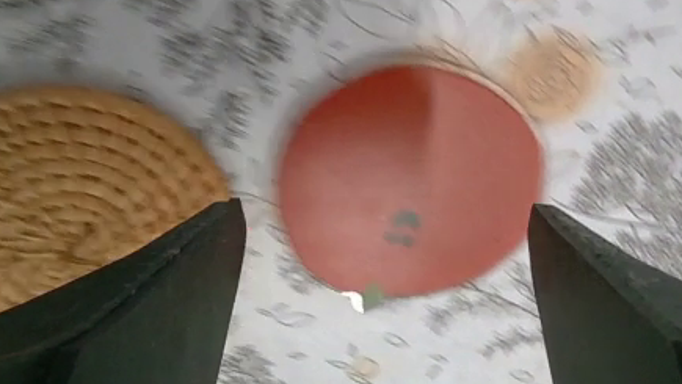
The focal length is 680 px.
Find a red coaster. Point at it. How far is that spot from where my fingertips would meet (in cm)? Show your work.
Where the fingertips would meet: at (383, 219), depth ≈ 14.9 cm
Red coaster: at (411, 166), depth ≈ 21.2 cm
Ahead = object depth - fingertip depth = 21.2 - 14.9 = 6.3 cm
Right of the fingertips ≈ 0.8 cm
Down from the fingertips ≈ -0.9 cm
Total distance = sqrt(ahead^2 + right^2 + down^2) = sqrt(6.3^2 + 0.8^2 + (-0.9)^2) = 6.4 cm
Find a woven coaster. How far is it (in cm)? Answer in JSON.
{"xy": [60, 174], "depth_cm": 19.0}
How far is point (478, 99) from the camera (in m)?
0.211
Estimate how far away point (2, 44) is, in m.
0.181
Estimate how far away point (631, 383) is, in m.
0.087
